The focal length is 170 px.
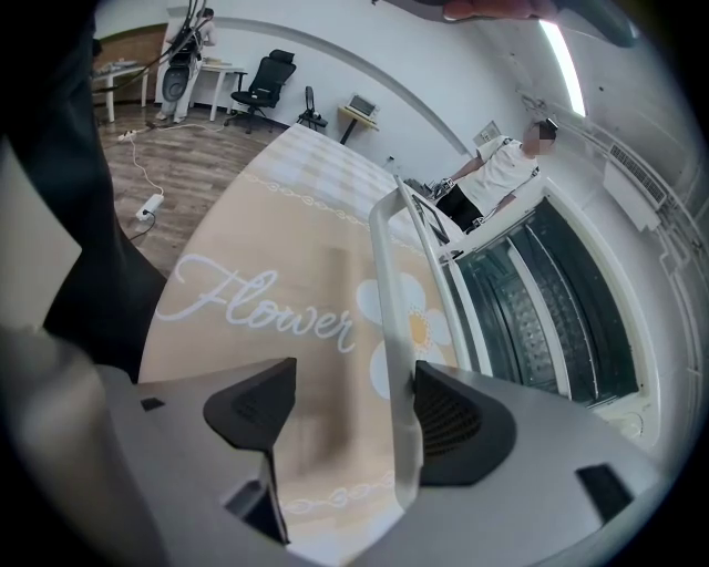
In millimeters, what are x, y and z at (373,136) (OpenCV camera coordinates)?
(298, -2416, 2258)

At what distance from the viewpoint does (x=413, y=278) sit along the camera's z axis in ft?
0.865

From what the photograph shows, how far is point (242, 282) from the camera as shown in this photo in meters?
0.121

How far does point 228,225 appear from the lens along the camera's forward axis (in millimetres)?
135

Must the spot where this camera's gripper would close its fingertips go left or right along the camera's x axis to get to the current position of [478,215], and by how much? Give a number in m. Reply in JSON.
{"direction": "right", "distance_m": 0.922}

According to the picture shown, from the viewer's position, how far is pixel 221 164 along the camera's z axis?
3.511ft

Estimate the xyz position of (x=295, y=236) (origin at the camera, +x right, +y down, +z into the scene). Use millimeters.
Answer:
(-67, -50, 175)

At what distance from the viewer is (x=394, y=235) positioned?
30.0 cm

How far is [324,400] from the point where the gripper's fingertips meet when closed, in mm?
43

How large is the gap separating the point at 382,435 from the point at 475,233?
0.355m

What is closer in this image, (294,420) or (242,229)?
(294,420)

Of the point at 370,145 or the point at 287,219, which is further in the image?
the point at 370,145

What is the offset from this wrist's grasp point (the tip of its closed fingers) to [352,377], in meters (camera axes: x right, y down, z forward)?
(0.004, 0.030, 0.028)

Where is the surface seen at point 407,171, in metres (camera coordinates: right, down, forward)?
(0.993, -2.154, 2.828)

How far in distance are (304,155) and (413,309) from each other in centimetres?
34.7

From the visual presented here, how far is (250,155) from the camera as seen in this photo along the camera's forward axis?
1328 millimetres

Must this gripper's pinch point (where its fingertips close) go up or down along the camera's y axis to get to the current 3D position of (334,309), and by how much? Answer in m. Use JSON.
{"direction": "up", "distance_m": 0.026}

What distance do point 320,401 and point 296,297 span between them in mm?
88

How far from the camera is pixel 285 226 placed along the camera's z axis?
17.3 centimetres

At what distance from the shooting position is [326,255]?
187 mm

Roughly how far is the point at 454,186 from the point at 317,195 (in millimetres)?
1297

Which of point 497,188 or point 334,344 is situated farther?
point 497,188

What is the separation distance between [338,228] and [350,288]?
0.091m

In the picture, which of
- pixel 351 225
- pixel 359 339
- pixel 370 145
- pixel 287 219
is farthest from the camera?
pixel 370 145

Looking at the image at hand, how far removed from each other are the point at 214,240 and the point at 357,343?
16.2 cm

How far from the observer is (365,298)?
7.35 inches

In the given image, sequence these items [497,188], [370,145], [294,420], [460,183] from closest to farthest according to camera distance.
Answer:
[294,420] < [497,188] < [460,183] < [370,145]
